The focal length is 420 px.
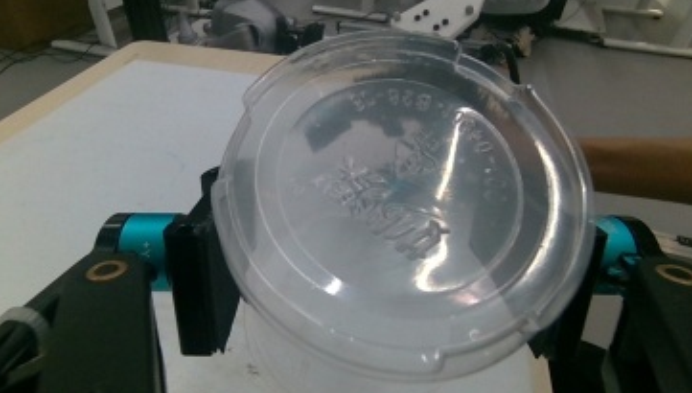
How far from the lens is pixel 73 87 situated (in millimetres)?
536

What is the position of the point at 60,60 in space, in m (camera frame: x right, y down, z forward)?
(-1.421, -0.677, 1.980)

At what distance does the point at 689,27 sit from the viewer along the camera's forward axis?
2337mm

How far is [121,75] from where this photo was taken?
1.747 ft

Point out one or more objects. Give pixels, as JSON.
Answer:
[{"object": "clear lid", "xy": [401, 208]}]

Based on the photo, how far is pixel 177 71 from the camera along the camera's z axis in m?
0.547

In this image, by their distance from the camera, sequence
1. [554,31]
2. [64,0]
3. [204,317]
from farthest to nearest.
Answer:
[554,31], [64,0], [204,317]

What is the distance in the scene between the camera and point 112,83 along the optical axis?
1.694 feet

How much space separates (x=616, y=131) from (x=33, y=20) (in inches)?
107.36

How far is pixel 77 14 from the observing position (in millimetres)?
2162

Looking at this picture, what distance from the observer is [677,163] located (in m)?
0.321

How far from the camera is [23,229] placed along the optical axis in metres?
0.322

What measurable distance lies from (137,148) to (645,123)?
1984mm

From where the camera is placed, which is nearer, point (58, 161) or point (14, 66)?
point (58, 161)

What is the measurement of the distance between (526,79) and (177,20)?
6.095ft

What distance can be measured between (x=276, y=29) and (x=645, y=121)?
162.1 cm

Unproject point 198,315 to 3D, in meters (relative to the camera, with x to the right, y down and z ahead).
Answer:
(-0.029, 0.024, 0.081)

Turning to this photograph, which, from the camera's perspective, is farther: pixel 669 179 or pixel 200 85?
pixel 200 85
